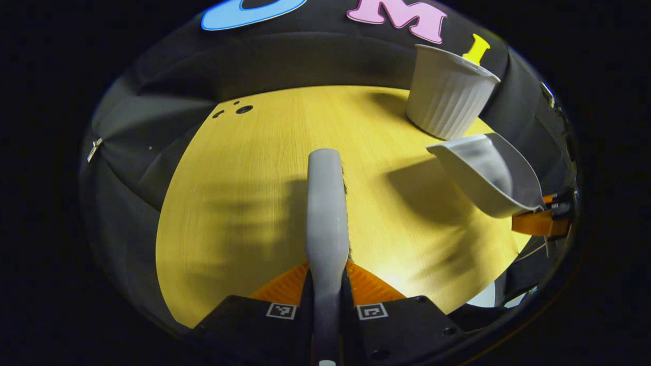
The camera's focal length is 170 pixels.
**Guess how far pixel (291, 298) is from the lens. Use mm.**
Maybe 79 millimeters.

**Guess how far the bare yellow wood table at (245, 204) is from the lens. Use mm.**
Maybe 227 millimeters.

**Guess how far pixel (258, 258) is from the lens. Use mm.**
Maybe 178 millimeters.

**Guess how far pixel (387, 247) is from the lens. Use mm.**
Maybe 190 millimeters.

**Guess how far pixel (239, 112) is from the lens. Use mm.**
Maybe 410 millimeters.

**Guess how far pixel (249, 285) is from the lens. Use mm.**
Maybe 153 millimeters.

